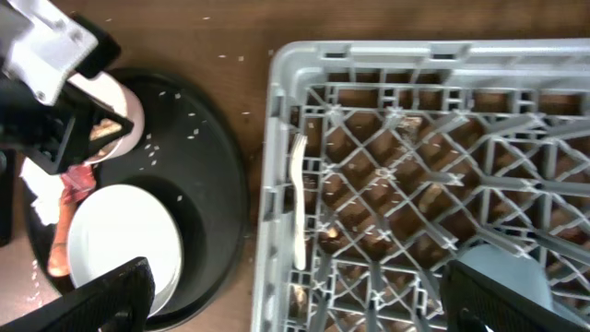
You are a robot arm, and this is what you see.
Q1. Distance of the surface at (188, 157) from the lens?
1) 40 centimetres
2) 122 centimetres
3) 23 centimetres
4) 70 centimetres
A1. 1

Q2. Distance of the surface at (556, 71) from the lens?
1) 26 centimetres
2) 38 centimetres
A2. 1

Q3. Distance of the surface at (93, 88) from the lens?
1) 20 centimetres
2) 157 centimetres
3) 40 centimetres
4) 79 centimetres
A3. 3

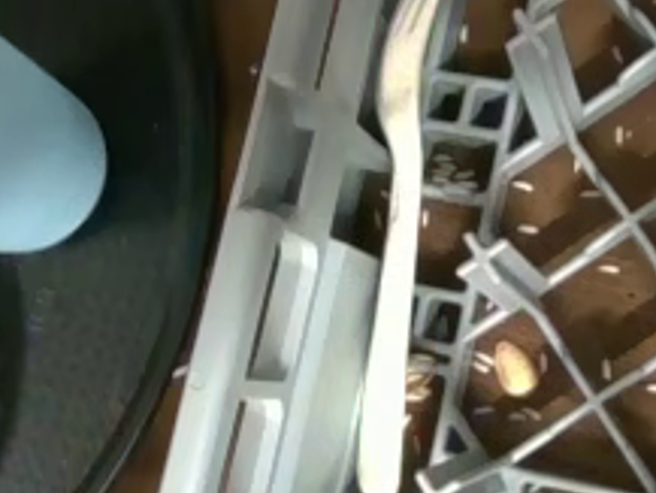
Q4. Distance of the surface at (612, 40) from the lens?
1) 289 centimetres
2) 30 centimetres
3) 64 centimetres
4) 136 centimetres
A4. 2

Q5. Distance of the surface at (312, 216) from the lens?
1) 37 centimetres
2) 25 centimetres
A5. 2

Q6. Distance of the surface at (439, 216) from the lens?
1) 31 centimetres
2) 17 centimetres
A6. 1

